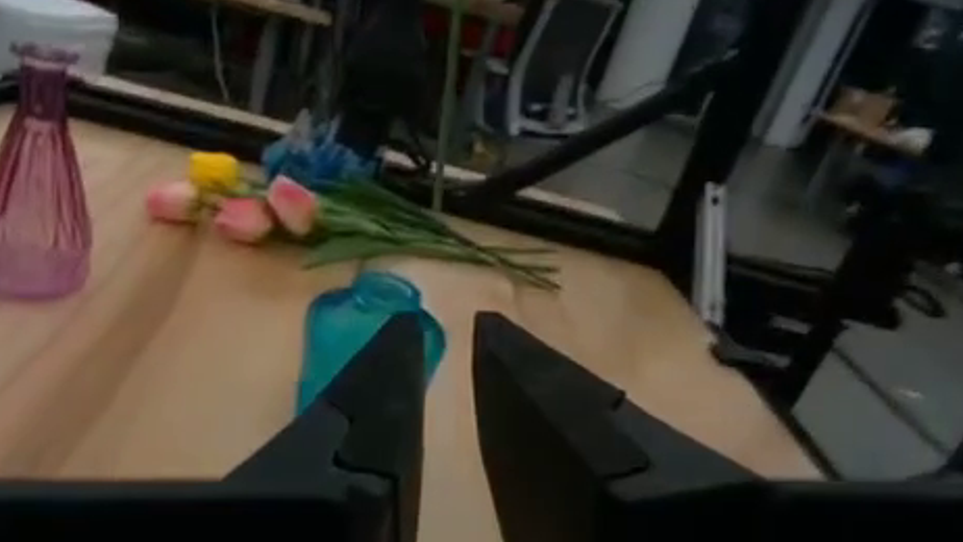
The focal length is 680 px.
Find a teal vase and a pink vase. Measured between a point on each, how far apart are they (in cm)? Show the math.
Teal vase: at (351, 309), depth ≈ 31.7 cm
Pink vase: at (32, 236), depth ≈ 38.8 cm
Gap in the image plane ≈ 19.1 cm
Depth gap = 38.8 − 31.7 = 7.1 cm
Straight-line distance = √(gap in the image plane² + depth gap²) = √(19.1² + 7.1²) = 20.4 cm
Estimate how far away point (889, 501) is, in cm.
3.5
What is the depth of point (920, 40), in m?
4.67
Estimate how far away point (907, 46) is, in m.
4.70
